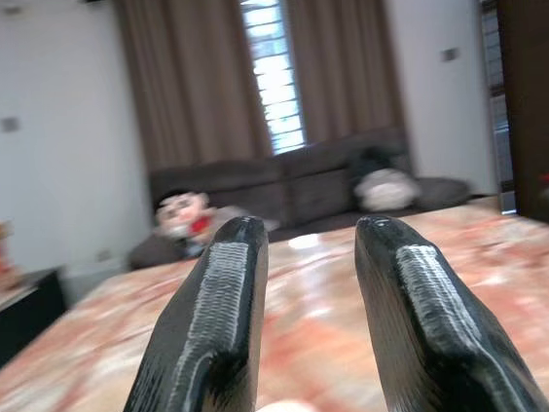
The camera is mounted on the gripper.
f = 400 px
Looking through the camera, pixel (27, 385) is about 50.5 cm away.
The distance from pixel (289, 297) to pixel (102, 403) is 28.2 cm.
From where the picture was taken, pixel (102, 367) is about 50.9 cm away.
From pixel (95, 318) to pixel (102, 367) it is 21.3 cm.
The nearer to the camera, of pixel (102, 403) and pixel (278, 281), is pixel (102, 403).
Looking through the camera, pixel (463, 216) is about 87.6 cm away.
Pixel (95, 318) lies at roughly 70.1 cm from the camera.
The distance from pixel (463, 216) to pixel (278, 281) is 47.0 cm.
